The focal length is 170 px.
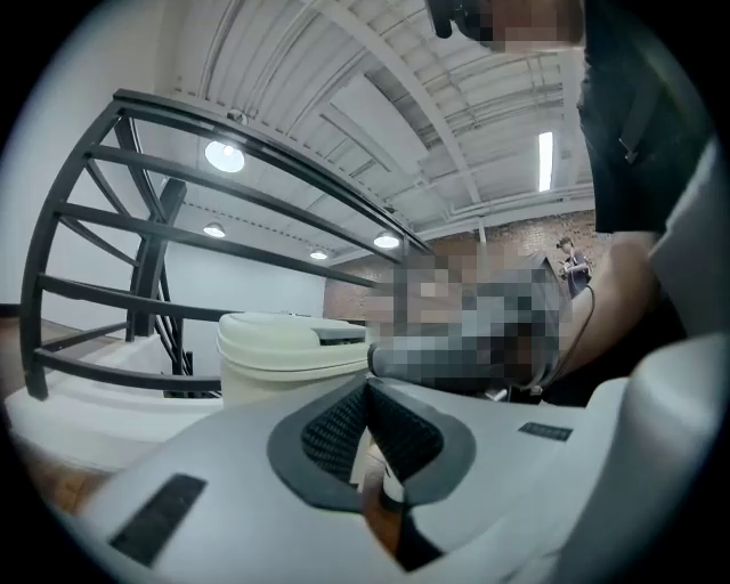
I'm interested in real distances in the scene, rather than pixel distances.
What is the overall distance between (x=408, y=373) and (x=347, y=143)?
3.496 meters

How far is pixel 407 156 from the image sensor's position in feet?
7.514

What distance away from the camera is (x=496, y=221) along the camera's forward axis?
3.347 metres

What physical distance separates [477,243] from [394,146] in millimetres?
3013

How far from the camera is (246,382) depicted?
0.479ft

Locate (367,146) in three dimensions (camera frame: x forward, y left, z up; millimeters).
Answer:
(2249, -36, 2308)

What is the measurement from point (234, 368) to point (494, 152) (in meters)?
3.990

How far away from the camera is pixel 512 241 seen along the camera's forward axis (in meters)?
3.206

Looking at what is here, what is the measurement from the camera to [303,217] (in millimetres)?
609

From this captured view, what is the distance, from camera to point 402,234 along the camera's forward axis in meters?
1.106

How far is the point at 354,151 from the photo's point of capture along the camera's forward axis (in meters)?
2.571

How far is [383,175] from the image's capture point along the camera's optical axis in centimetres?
308.5

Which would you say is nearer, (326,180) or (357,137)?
(326,180)

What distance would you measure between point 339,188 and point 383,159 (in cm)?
255.2

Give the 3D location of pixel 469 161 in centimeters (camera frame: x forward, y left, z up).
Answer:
(243.8, -191.3, 241.7)

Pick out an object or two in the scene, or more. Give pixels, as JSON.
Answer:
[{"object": "bin", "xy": [286, 355]}]
